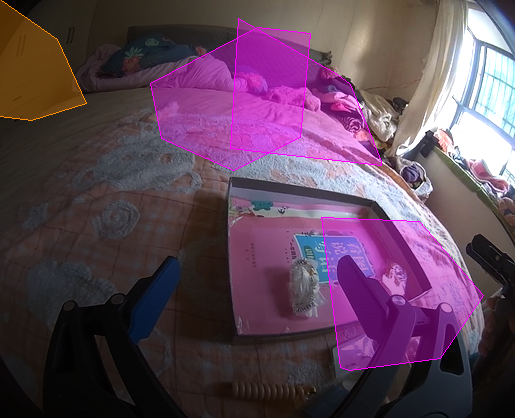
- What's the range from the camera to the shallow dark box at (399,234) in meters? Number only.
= 0.293
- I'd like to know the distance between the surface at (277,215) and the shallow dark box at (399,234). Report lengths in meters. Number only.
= 0.234
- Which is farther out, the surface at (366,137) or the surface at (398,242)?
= surface at (366,137)
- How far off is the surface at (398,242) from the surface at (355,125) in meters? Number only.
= 1.442
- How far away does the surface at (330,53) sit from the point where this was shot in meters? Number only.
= 1.525
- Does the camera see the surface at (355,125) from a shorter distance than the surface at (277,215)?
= Nope
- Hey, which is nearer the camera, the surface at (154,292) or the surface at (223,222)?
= surface at (154,292)
